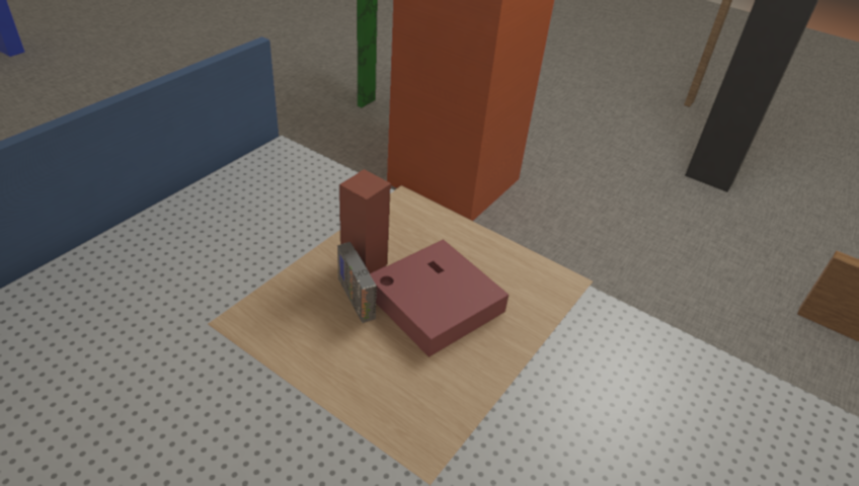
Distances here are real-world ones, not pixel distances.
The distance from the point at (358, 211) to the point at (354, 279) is 94 millimetres.
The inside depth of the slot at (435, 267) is 15 millimetres.
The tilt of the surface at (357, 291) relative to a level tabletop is 89°.
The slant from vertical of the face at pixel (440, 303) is 90°.
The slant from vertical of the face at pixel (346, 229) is 0°.
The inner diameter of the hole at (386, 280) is 20 millimetres.
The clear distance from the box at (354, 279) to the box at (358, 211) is 5 millimetres.
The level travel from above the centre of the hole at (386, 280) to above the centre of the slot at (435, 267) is 77 millimetres.
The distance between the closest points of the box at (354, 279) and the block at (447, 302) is 7 millimetres.
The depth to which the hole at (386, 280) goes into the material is 10 millimetres.
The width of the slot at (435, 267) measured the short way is 13 millimetres.
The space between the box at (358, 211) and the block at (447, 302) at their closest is 21 millimetres.
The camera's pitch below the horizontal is 41°.
